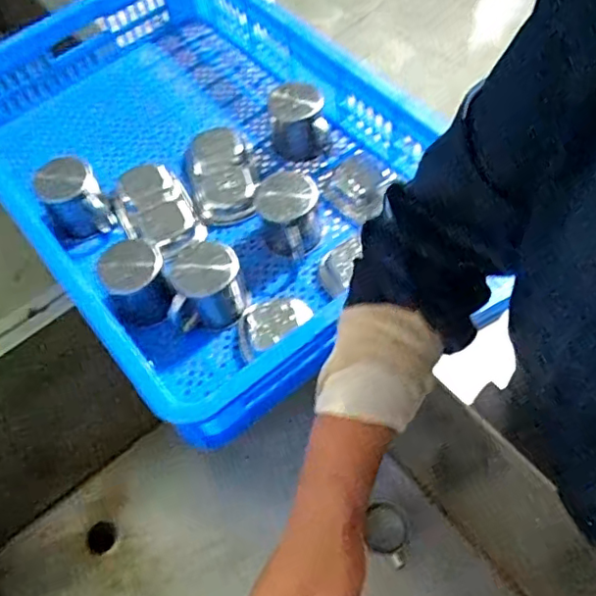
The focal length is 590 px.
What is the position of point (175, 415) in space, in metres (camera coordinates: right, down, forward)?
(-0.102, 0.098, 0.498)

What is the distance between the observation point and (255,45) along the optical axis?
32.46 inches

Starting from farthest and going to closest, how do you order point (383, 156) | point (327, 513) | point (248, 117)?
point (248, 117) > point (383, 156) > point (327, 513)

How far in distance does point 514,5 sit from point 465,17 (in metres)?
0.226

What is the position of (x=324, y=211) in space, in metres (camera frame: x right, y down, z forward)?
(0.032, -0.102, 0.697)

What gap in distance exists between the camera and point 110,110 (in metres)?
0.832

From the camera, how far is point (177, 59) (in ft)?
2.795

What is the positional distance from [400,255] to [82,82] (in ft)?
2.081

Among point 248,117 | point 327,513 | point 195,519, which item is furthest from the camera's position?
point 195,519

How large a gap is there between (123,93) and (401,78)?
119.5cm

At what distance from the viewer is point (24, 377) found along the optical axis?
0.816m

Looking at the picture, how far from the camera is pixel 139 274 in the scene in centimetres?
61.1

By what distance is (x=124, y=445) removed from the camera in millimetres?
981

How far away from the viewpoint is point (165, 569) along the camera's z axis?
91.2 cm

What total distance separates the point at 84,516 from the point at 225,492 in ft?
0.723

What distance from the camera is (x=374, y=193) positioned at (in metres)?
0.692

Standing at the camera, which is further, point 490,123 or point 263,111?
point 263,111

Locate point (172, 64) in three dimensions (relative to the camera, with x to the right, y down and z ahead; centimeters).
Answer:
(-18.0, -33.5, 85.2)

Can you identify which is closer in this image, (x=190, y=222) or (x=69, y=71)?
(x=190, y=222)

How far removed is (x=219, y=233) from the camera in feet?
2.270

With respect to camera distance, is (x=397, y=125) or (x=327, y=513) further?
(x=397, y=125)

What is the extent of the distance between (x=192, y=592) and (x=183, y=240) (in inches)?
21.52

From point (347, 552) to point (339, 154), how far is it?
1.710ft
